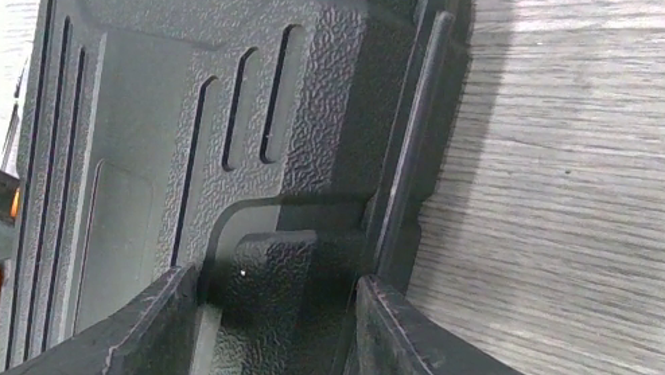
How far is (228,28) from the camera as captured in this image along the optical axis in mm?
142

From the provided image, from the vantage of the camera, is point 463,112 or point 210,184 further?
point 463,112

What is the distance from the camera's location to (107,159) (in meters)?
0.170

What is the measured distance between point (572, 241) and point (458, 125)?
0.046 m

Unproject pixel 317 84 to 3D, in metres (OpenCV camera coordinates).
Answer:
(-0.004, -0.023, 0.131)

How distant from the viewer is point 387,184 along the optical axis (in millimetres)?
144

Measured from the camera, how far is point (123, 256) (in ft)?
0.546

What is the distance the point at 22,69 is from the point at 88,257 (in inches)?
8.44

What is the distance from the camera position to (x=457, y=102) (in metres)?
0.167

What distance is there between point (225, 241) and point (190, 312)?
2.0 cm

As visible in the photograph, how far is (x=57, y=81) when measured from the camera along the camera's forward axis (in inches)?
7.32

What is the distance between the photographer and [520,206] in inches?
6.63

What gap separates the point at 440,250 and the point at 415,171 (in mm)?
40

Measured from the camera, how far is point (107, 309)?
0.172m

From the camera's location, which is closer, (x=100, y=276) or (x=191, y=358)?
(x=191, y=358)

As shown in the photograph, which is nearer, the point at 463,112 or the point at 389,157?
the point at 389,157

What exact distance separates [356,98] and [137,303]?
6.5 centimetres

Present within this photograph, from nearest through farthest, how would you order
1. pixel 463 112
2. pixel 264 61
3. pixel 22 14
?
pixel 264 61, pixel 463 112, pixel 22 14

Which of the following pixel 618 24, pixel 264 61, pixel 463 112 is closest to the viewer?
pixel 264 61

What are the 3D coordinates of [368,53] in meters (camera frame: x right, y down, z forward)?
(0.008, -0.030, 0.132)

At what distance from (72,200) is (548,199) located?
0.143 metres

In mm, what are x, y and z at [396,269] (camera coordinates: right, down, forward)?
(17, 22, 159)

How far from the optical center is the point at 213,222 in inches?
5.68
